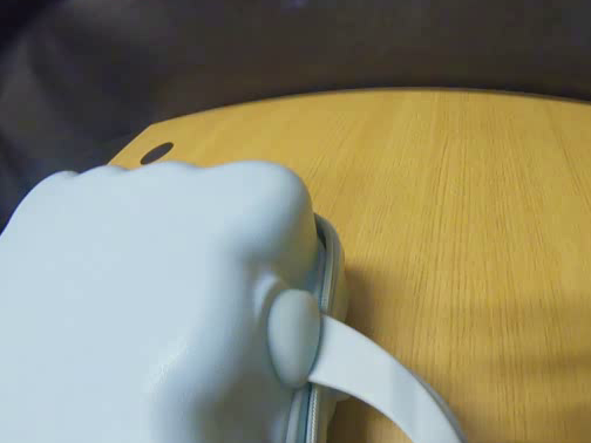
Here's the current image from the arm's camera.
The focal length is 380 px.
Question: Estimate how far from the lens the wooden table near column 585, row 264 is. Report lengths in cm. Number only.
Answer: 16.1

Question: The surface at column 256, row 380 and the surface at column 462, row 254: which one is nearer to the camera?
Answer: surface at column 256, row 380

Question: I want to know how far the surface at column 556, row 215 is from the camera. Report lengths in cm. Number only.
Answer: 19.4

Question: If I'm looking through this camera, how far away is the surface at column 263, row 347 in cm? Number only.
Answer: 11.1

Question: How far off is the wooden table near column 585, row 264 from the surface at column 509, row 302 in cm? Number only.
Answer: 5.8

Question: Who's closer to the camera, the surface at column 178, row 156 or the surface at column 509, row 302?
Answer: surface at column 509, row 302

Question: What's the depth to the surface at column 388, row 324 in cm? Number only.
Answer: 17.5

